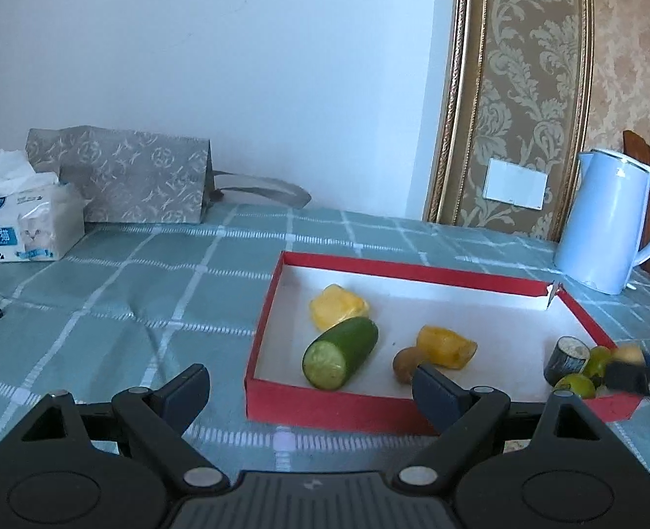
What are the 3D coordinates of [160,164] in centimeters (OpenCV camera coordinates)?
(-22.0, -13.7, 44.7)

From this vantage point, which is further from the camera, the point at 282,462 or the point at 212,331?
the point at 212,331

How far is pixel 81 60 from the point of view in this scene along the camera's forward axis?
59.4 cm

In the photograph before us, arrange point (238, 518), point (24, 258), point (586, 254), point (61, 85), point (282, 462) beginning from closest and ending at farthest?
1. point (238, 518)
2. point (282, 462)
3. point (24, 258)
4. point (586, 254)
5. point (61, 85)

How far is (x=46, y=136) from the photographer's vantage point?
1.282 feet

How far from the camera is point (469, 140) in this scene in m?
0.683

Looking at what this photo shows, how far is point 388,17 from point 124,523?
0.853 m

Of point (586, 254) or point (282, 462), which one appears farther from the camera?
point (586, 254)

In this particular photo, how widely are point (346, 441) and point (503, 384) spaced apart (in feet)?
0.461

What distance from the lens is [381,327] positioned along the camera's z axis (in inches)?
12.10

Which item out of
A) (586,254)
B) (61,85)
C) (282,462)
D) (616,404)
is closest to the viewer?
(282,462)

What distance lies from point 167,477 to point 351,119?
2.505ft

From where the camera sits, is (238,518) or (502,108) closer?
(238,518)

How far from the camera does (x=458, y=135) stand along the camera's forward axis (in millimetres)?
674

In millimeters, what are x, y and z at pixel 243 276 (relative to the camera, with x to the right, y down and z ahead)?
(-83, 11, 369)

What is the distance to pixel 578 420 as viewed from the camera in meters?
0.073

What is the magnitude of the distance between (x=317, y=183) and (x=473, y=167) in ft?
1.102

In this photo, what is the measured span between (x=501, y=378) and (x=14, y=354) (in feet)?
1.248

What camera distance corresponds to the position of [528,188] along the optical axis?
2.434ft

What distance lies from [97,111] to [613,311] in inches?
41.18

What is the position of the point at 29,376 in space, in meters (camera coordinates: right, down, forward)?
(-0.202, 0.074, 0.182)

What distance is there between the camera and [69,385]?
0.186 m

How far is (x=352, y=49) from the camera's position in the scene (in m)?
0.674
